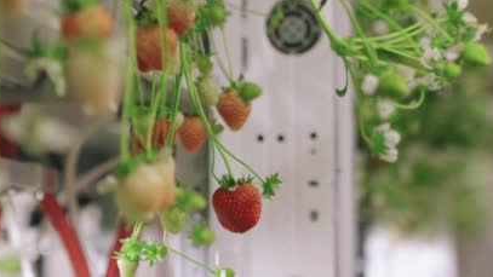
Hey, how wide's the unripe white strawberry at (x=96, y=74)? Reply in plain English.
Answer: Best guess: 2.7 centimetres.
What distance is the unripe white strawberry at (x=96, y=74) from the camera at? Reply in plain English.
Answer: Its depth is about 65.7 centimetres.
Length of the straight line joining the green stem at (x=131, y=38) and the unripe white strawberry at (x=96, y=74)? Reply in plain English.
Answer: roughly 7.3 centimetres
